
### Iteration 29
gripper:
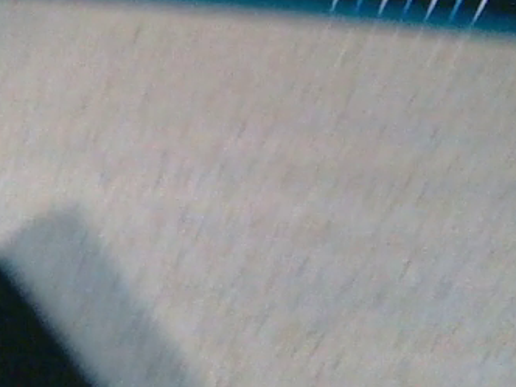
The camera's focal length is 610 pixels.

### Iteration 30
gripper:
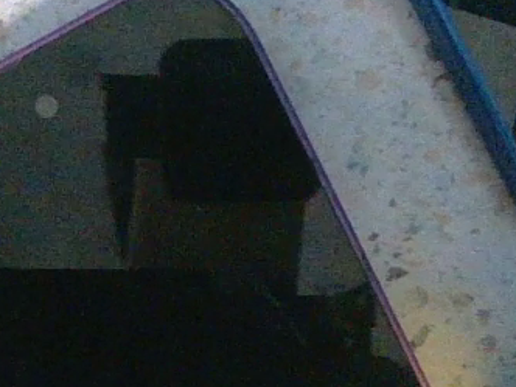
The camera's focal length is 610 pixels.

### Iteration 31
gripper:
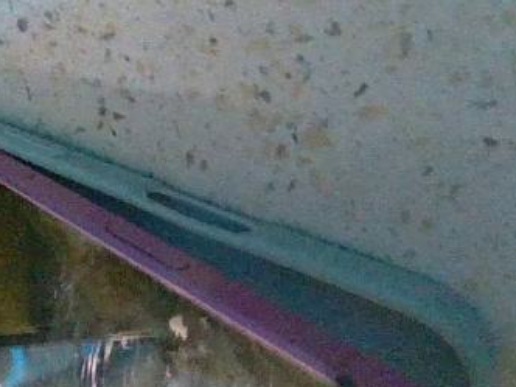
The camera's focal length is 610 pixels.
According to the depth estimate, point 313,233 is 11 cm from the camera.
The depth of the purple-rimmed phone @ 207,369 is 10 cm.
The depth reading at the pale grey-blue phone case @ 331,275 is 10 cm.
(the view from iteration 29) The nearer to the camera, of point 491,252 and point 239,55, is point 491,252.
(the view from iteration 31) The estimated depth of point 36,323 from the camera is 12 cm.
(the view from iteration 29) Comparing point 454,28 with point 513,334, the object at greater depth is point 454,28.
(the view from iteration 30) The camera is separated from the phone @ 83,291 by 8 cm.
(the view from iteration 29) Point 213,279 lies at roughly 31 cm from the camera.
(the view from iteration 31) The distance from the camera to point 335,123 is 10 cm.
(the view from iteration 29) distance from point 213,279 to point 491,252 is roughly 15 cm
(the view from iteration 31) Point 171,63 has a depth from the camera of 11 cm.
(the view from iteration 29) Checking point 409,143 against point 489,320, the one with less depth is point 489,320.
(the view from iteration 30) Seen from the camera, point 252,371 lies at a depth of 9 cm.
